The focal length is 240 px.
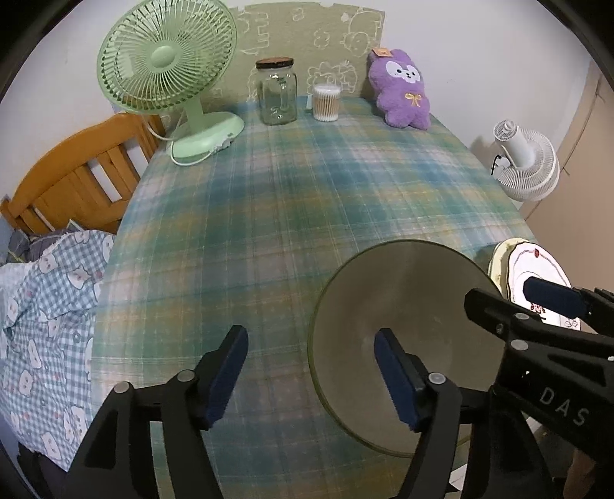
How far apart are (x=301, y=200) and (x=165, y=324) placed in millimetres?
220

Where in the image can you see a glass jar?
(276,92)

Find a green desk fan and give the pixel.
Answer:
(165, 77)

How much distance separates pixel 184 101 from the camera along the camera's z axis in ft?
0.86

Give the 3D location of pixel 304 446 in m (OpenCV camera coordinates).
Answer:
(-0.004, 0.151, 0.158)

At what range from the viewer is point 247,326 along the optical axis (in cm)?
21.2

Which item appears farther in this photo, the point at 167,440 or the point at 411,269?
the point at 411,269

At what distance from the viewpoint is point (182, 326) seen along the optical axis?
209 mm

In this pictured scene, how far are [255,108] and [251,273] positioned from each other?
0.44 m

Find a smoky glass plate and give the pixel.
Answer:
(407,307)

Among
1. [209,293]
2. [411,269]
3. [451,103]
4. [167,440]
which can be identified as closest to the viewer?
[167,440]

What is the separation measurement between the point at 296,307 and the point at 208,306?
0.291ft

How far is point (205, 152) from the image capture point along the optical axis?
361 millimetres

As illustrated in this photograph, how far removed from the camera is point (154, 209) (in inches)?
11.53

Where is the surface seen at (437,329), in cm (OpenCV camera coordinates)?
(8.7, 4.2, 14.0)

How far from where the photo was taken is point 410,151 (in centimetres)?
37.0

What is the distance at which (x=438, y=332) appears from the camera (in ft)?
0.46

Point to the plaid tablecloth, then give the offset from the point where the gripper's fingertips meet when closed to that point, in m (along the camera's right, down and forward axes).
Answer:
(269, 211), offset (-0.050, -0.105, 0.154)

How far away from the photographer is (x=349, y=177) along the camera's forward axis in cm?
32.0

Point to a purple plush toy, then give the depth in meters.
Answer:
(403,92), 0.367 meters

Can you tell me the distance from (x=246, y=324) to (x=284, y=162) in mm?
251

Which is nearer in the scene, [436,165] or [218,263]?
[218,263]

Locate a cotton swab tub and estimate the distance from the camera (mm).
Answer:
[326,102], 380 mm
